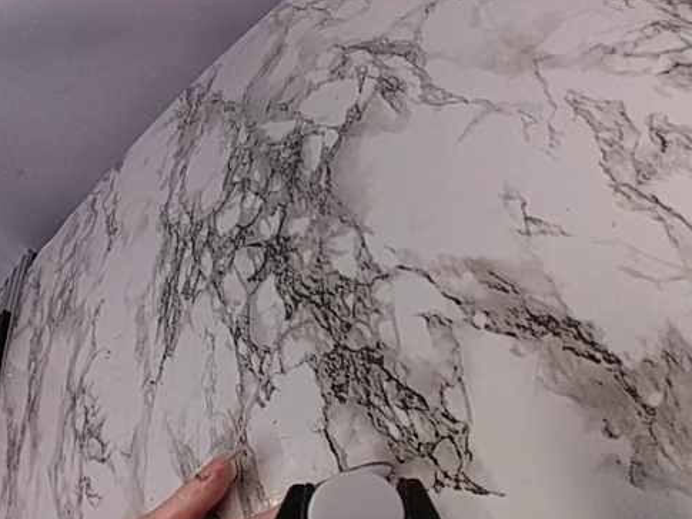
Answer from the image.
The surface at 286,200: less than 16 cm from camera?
no

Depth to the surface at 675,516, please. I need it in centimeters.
Maybe 9.7 cm.

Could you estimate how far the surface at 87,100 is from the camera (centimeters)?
Close to 53.6 cm.

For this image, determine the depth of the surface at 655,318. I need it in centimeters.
Estimated at 12.8 cm.

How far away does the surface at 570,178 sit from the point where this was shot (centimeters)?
It's about 17.1 cm away.

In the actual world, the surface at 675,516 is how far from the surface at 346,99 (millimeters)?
Around 273 mm, point to point.

